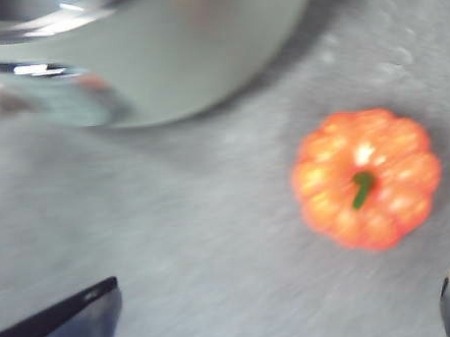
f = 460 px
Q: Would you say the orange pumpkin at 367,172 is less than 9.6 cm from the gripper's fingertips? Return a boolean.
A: False
